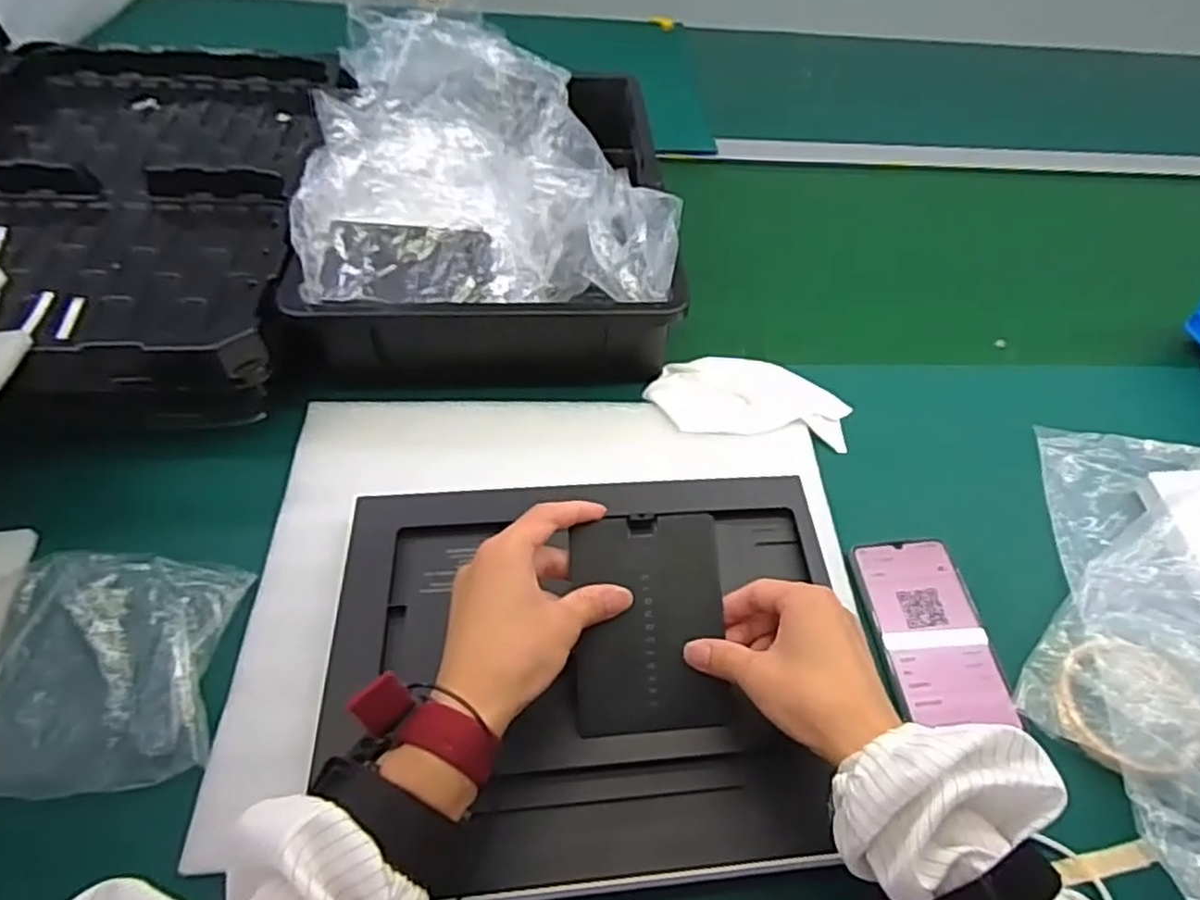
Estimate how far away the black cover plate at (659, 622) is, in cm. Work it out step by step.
Endpoints: (649, 515), (649, 733)
Actual size ≈ 12.1 cm
Size in pixels = 733 - 515 = 218 px
Focal length ≈ 720 px
Depth = focal length * actual size / size in pixels = 720 * 12.1 / 218 = 40.0 cm
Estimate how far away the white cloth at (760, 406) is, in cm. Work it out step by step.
Endpoints: (646, 387), (851, 413)
Actual size ≈ 16.6 cm
Size in pixels = sqrt((851 - 646)^2 + (413 - 387)^2) = 207 px
Depth = focal length * actual size / size in pixels = 720 * 16.6 / 207 = 57.7 cm
